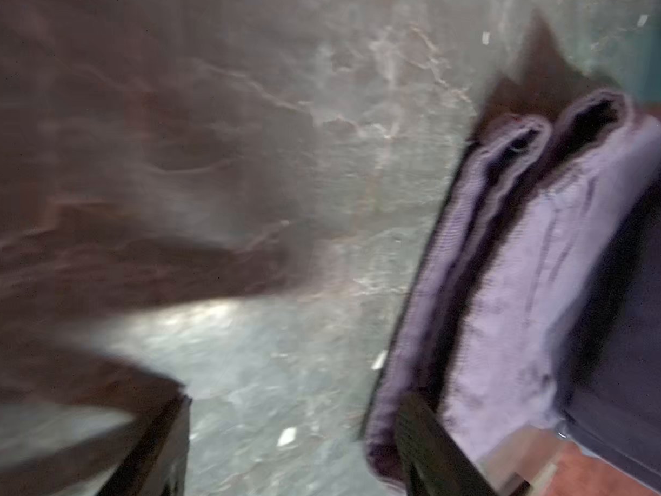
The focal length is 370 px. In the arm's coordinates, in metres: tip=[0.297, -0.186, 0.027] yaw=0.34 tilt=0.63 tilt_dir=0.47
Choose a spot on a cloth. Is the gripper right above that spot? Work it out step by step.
Cloth: at (547, 189)
Going straight down, the gripper lands at: (254, 371)
Offset right in the picture: about 0.110 m
Offset up in the picture: about 0.038 m
Picture right, in the arm's axes = (cos(yaw), sin(yaw)) = (cos(0.34), sin(0.34)) = (0.943, 0.333)
Picture up, in the arm's axes = (-sin(yaw), cos(yaw)) = (-0.333, 0.943)
Move = offset right * picture right + offset up * picture up = 0.110 * (0.943, 0.333) + 0.038 * (-0.333, 0.943) = (0.091, 0.072) m
New position = tip + move = (0.297, -0.186) + (0.091, 0.072) = (0.388, -0.114) m
Length of the move = sqrt(0.091^2 + 0.072^2) = 0.116 m
Lined up (within 0.02 m)? 0.116 >= 0.02, so no
